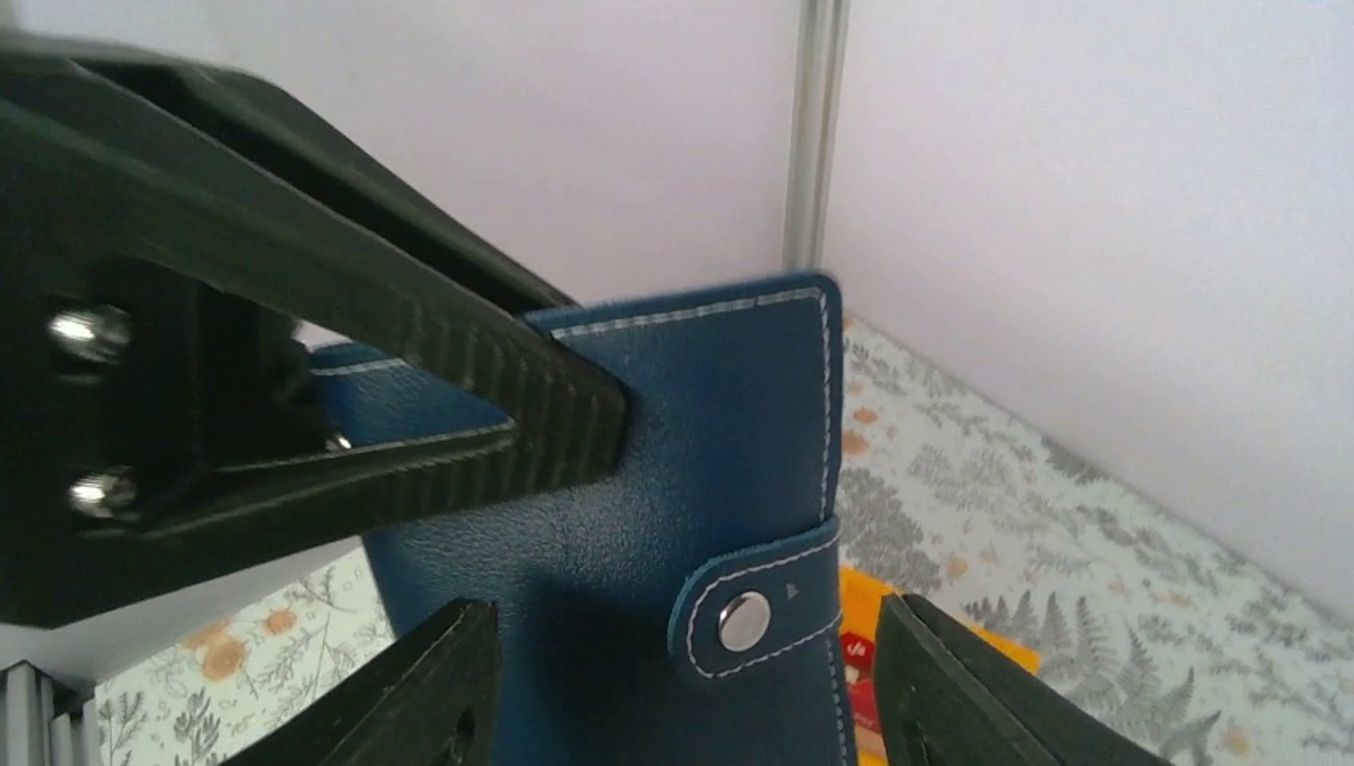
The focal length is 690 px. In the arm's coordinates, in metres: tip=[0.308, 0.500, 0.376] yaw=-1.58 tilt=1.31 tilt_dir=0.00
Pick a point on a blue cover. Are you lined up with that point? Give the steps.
Blue cover: at (613, 562)
Going straight down, the gripper lands at: (696, 689)
Gap right in the image ≈ -0.012 m
Gap up in the image ≈ 0.012 m
Image right, in the arm's axes = (cos(yaw), sin(yaw)) = (cos(-1.58), sin(-1.58)) = (-0.009, -1.000)
Image up, in the arm's axes = (-sin(yaw), cos(yaw)) = (1.000, -0.009)
Move = gap right · image right + gap up · image up = -0.012 · (-0.009, -1.000) + 0.012 · (1.000, -0.009) = (0.012, 0.012) m
Goal = tip + move = (0.308, 0.500) + (0.012, 0.012) = (0.320, 0.512) m
Distance to move = √(0.012² + 0.012²) = 0.017 m
Lined up (within 0.02 m)? 0.017 < 0.02, so yes
